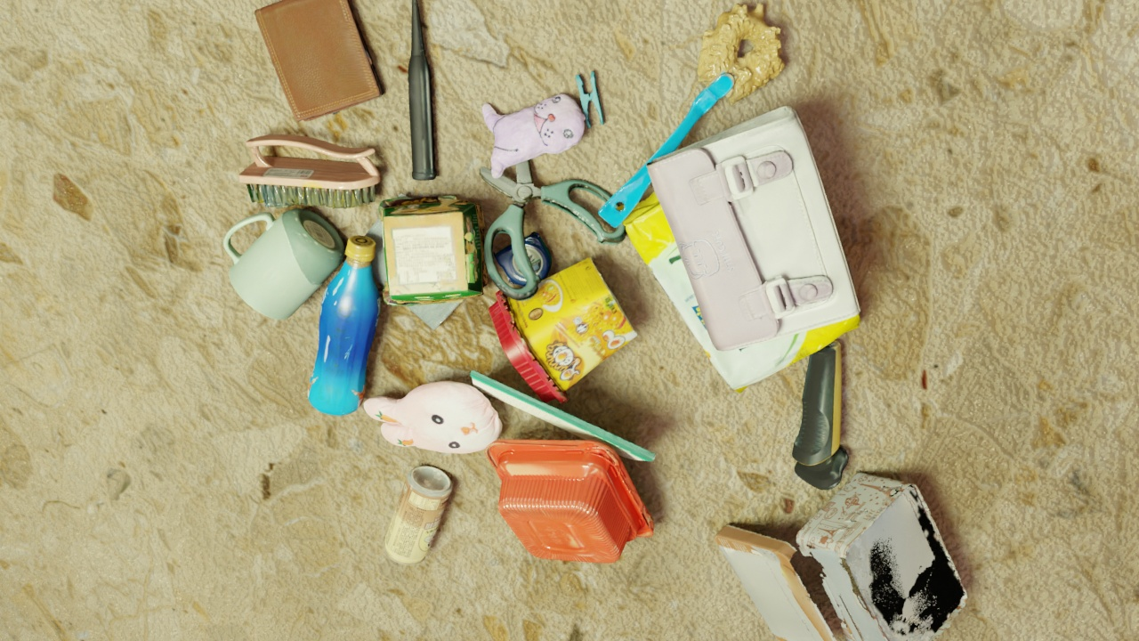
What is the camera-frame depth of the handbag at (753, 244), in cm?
76.3
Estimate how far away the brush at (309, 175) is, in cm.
88.3
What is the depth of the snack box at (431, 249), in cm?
84.1
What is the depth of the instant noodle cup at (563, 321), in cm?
87.4
